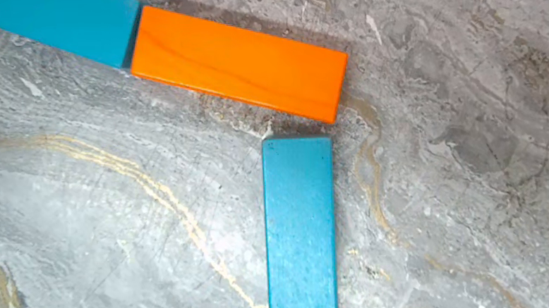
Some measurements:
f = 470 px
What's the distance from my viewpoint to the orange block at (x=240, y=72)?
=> Roughly 7.7 in from the viewpoint.
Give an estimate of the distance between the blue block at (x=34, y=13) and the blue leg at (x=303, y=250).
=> Around 5.8 in, point to point.
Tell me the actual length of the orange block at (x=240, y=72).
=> That's around 3.4 in.
